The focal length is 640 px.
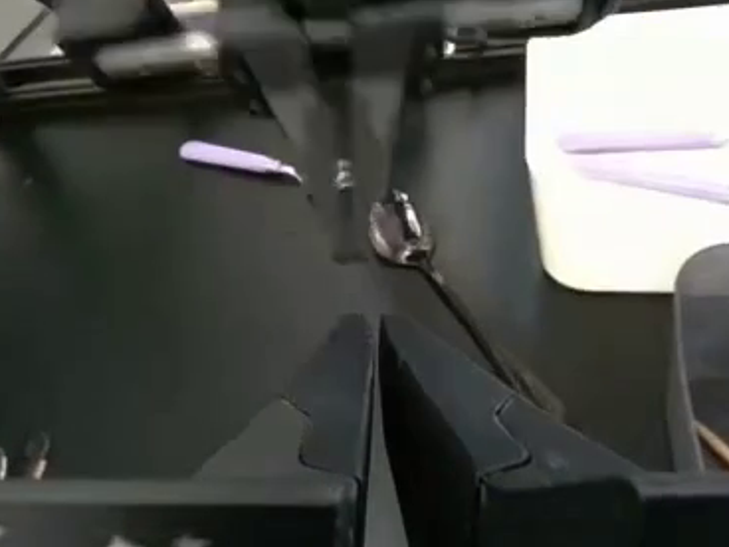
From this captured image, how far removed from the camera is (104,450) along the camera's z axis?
0.338 m

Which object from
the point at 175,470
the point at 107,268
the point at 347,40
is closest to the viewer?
the point at 347,40

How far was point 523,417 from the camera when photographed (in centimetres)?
7.3

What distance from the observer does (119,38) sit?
0.664 ft

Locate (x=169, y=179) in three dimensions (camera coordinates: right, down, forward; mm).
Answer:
(-151, -73, 486)

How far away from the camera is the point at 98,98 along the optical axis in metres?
0.578

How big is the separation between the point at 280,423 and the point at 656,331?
30.0 centimetres

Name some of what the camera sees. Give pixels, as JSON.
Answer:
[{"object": "dark grey spoon", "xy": [401, 232]}]

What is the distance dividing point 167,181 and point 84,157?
0.103 meters

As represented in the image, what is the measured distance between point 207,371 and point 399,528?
0.138 m

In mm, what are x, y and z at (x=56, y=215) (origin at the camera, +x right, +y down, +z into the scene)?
(-241, -45, 486)

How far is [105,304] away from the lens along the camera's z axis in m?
0.411

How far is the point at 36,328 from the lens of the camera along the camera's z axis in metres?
0.408

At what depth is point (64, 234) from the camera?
0.467 meters

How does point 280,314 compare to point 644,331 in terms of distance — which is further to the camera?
point 280,314

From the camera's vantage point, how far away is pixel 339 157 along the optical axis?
20.8 cm
